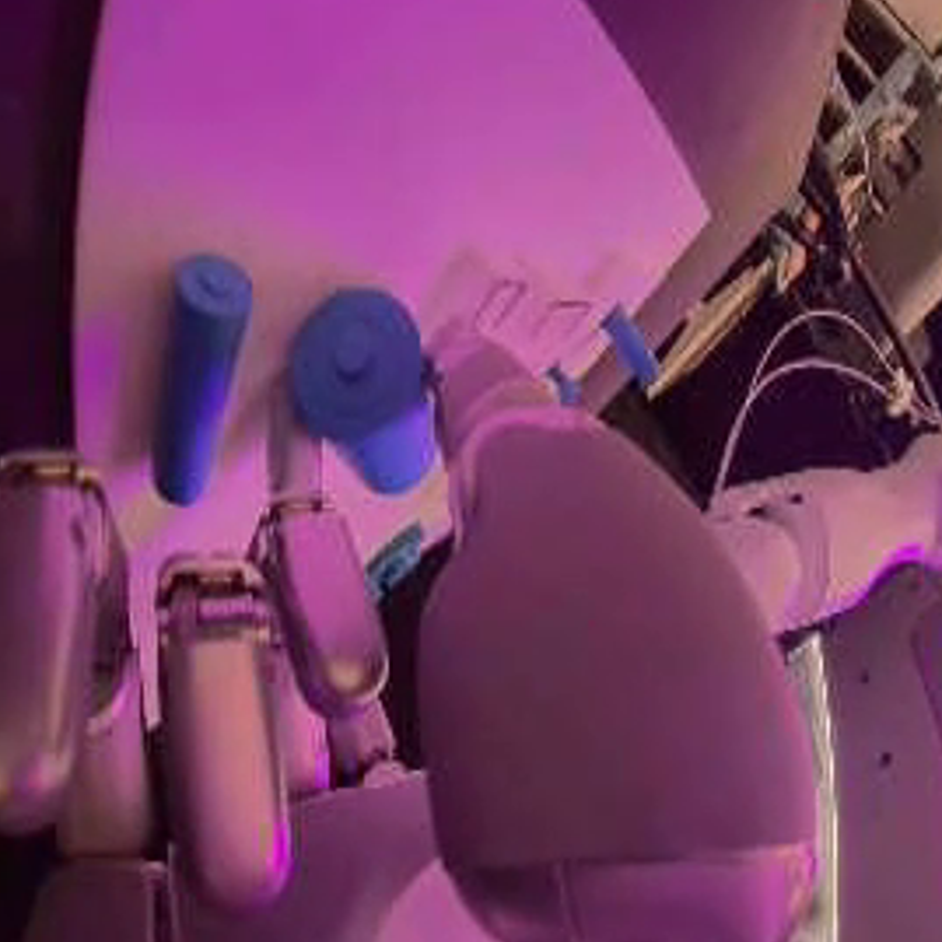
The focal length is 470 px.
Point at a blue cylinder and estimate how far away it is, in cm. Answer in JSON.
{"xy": [201, 365], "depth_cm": 8.7}
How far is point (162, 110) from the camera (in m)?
0.06
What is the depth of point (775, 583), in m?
0.31
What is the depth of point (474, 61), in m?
0.08
